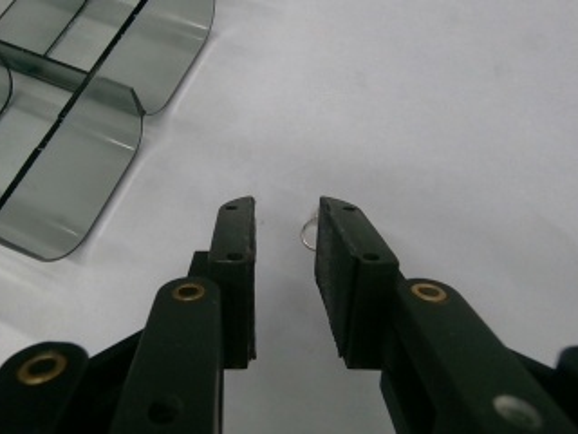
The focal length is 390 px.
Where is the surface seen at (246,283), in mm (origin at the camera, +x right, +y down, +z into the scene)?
(-8, 13, 74)

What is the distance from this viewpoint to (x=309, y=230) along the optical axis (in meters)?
0.139

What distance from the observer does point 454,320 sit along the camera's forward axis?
6.4 cm

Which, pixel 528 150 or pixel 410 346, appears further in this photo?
pixel 528 150

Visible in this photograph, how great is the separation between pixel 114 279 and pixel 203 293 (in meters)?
0.075

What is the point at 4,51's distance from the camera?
132 millimetres

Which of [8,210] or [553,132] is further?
[553,132]

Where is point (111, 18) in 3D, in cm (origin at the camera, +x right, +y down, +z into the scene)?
(-7.9, -8.8, 16.6)

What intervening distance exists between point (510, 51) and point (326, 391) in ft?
0.504

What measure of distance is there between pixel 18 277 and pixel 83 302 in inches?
1.01

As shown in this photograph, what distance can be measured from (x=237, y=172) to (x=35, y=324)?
0.282ft

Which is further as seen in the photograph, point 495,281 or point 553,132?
point 553,132

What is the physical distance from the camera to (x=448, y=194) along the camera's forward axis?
0.480 feet

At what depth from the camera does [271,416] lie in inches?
4.66

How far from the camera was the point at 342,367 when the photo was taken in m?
0.124

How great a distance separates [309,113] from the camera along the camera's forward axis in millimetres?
155

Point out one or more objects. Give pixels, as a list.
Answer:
- small metal ring (307, 235)

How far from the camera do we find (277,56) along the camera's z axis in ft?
0.537
